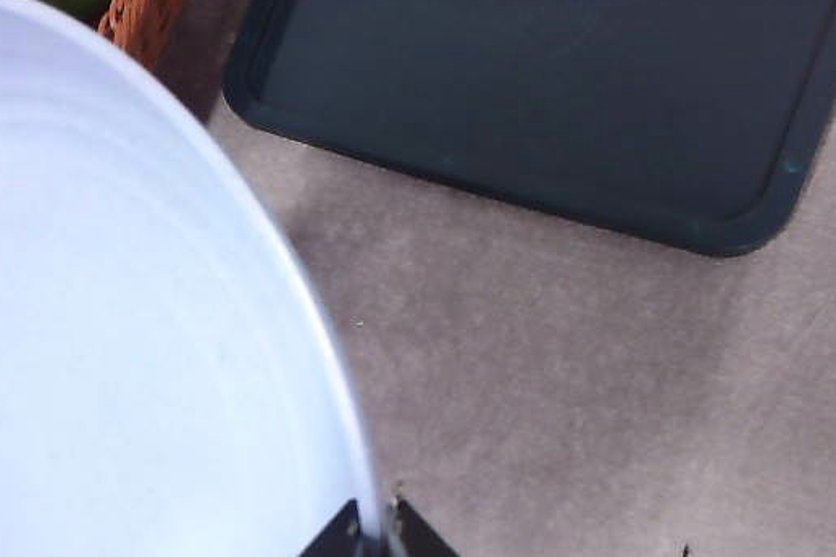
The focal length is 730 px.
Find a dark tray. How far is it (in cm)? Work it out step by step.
Position in the image: (656, 115)
Opposite edges: (252, 124), (825, 124)
Span in the image = 825 − 252 = 573 px
True span ≈ 24.9 cm
Depth = focal length × true span / span in the image = 730 × 24.9 / 573 = 31.7 cm
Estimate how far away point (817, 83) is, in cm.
28.8
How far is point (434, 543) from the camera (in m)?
0.111
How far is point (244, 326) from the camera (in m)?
0.149
